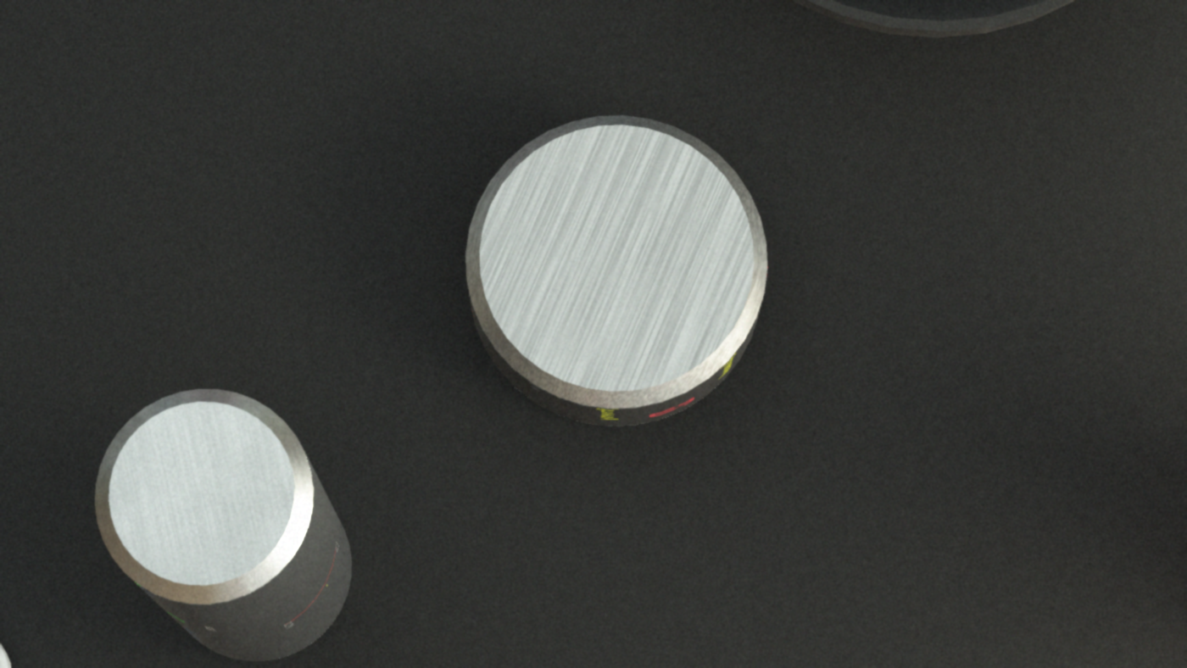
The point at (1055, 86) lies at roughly 34.9 inches from the camera.
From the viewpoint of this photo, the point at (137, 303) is 34.3 inches away.
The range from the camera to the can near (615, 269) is 33.0 inches.
